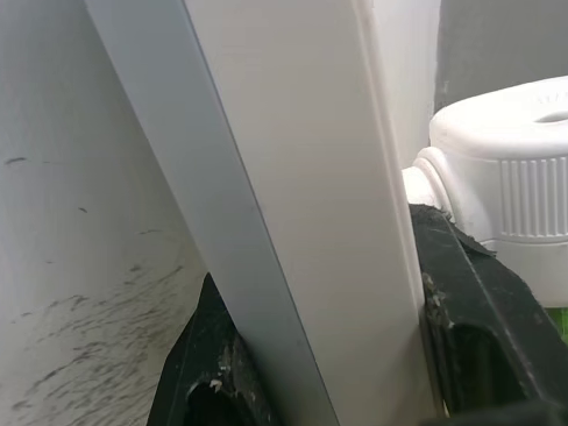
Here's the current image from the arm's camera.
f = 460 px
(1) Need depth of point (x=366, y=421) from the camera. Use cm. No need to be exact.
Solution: about 7 centimeters
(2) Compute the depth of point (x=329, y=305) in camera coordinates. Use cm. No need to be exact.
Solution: about 6 centimeters
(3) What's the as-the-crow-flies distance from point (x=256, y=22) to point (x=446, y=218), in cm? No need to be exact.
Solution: about 5 centimeters
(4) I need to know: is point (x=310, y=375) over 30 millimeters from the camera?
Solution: yes
